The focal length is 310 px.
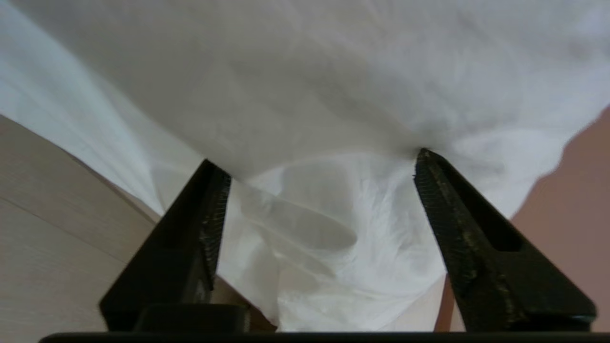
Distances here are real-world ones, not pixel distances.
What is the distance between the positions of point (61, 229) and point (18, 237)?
6.9 cm

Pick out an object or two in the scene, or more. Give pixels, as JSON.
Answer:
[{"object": "duvet", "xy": [310, 72]}]

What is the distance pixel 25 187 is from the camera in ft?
1.68

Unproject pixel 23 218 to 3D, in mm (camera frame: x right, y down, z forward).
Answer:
(-487, 78, 523)

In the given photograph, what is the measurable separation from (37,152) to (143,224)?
322 millimetres

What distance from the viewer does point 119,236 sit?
725mm

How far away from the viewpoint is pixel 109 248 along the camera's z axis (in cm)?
70.8

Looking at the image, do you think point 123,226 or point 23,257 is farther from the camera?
point 123,226

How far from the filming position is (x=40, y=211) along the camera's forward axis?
54.6cm

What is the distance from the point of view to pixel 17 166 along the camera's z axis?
49.2cm

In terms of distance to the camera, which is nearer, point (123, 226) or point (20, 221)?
point (20, 221)

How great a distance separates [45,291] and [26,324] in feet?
0.21

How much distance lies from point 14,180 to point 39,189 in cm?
4.3

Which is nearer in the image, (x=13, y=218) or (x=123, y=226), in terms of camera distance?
(x=13, y=218)

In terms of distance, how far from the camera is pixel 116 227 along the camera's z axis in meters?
0.71

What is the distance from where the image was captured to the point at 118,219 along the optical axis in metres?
0.71

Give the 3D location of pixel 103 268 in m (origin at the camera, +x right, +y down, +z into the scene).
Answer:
(-0.472, 0.222, 0.707)

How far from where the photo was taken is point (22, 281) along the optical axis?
21.73 inches
